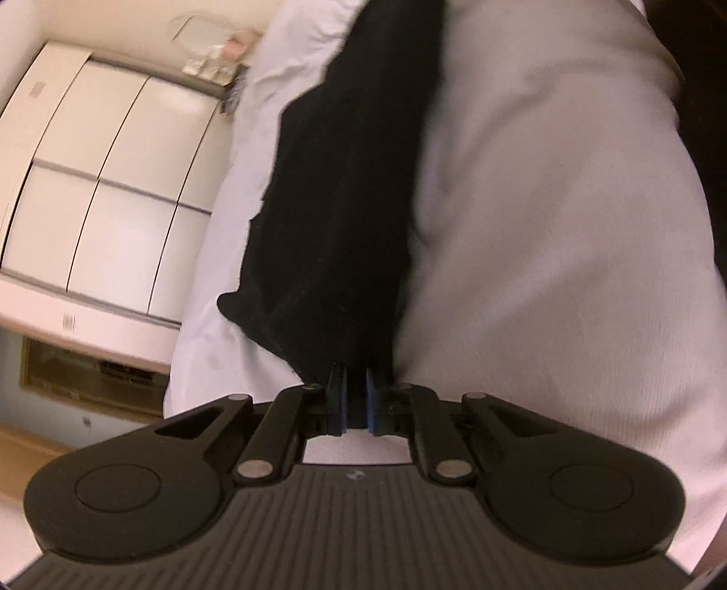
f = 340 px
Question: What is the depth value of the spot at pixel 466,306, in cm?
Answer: The camera is 13 cm from the spot at pixel 466,306.

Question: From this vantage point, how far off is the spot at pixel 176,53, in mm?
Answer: Estimated at 1795 mm.

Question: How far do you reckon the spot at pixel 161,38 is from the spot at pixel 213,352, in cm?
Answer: 251 cm

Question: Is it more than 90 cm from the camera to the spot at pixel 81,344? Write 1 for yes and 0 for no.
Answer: 1

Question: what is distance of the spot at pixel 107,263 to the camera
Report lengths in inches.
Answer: I'd say 76 in.

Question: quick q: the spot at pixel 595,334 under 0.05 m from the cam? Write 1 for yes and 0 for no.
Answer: 0

